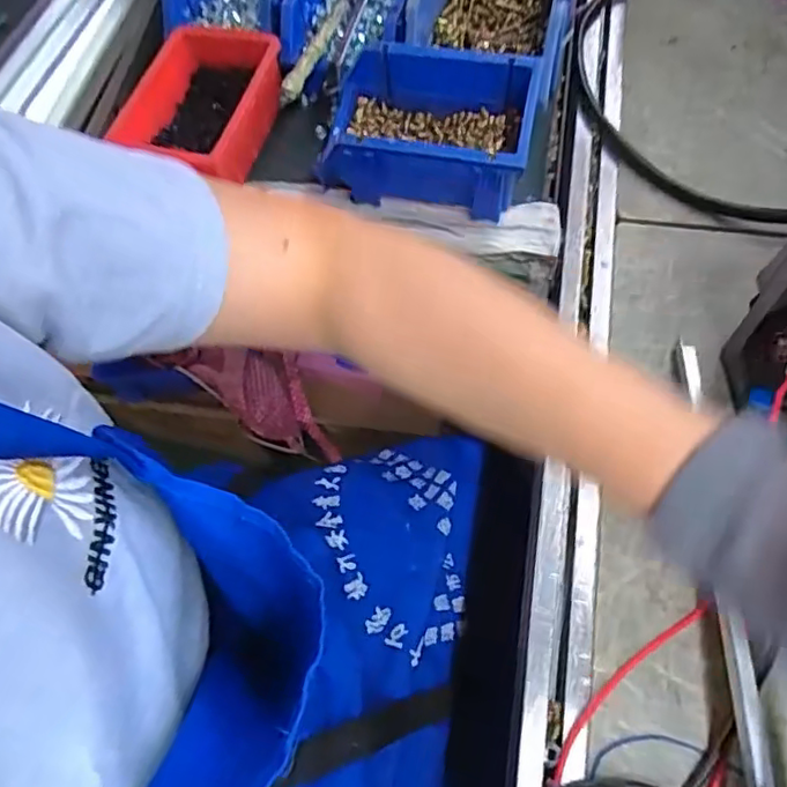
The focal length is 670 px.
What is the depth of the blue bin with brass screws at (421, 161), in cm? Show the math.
Endpoints: (333, 115), (532, 142)
Actual size ≈ 15.6 cm
Size in pixels = √((532 − 333)² + (142 − 115)²) = 201 px
Distance from the camera = focal length × actual size ÷ size in pixels = 670 × 15.6 ÷ 201 = 52.0 cm
